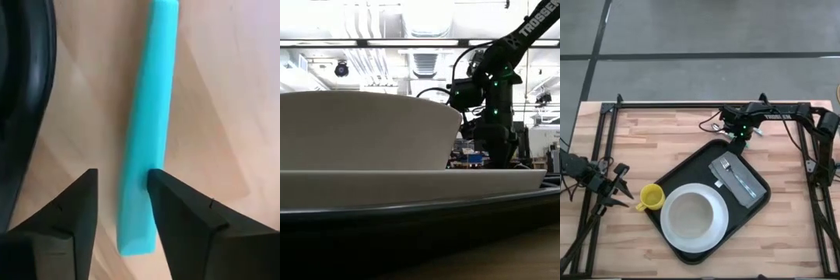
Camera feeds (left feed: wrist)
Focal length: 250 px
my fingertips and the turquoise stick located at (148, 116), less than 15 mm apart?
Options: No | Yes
No
